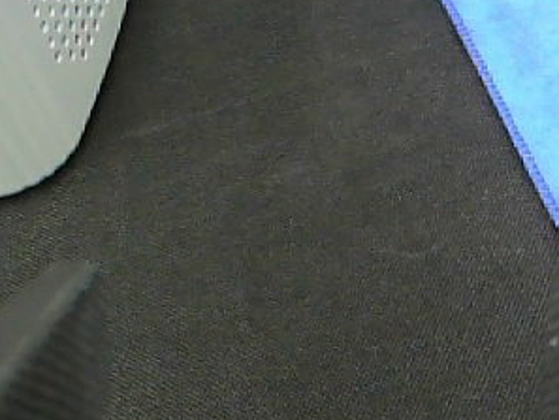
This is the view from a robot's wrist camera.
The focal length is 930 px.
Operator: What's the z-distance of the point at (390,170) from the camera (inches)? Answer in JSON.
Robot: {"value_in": 17.1}
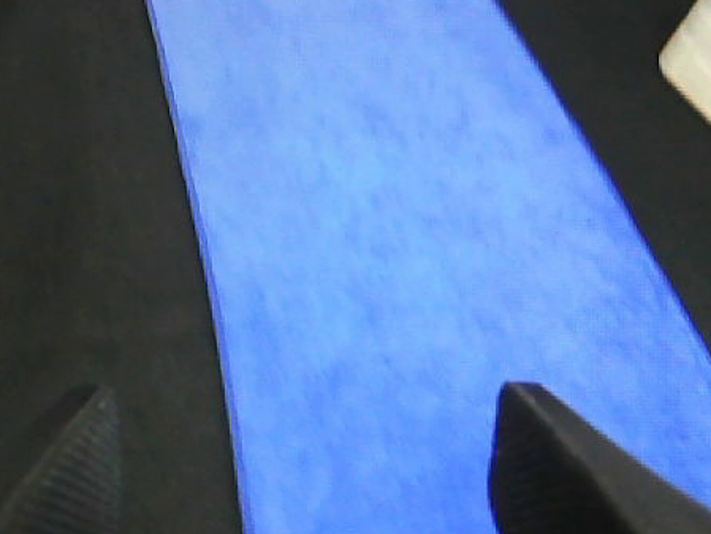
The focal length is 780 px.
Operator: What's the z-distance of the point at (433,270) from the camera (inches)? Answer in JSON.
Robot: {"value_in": 20.0}
